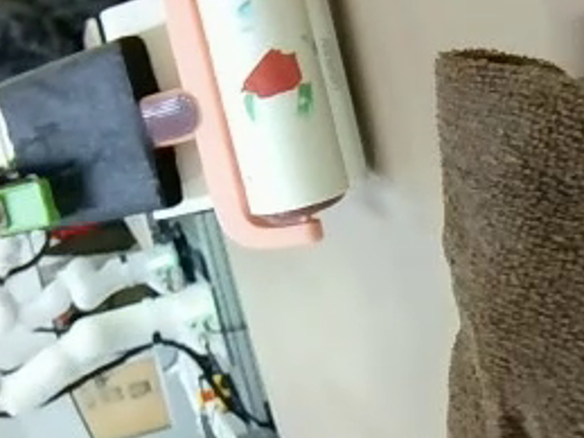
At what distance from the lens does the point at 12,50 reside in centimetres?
180.7

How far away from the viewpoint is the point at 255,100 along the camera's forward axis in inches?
13.06

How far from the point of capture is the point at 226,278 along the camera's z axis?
6.809ft

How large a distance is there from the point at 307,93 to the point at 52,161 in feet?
0.435

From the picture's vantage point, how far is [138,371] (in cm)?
293.6

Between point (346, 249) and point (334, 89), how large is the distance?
0.368 ft

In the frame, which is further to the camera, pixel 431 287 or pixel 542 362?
pixel 431 287

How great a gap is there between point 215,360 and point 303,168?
2000 mm

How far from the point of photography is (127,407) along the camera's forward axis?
3.016m

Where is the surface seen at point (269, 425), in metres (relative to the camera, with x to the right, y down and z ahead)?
(-0.065, 0.554, 2.168)

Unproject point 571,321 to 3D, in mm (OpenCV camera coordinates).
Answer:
(45, 16, 127)

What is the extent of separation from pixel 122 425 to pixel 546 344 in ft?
10.165

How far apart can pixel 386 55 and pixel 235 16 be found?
63 millimetres

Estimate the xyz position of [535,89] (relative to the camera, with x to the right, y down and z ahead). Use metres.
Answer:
(0.042, -0.023, 0.136)

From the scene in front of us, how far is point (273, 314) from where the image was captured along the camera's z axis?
0.677m

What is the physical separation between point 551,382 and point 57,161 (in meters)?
0.304

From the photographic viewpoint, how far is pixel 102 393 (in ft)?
9.681

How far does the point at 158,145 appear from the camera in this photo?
371 millimetres

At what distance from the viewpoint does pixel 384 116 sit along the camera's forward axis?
333 mm
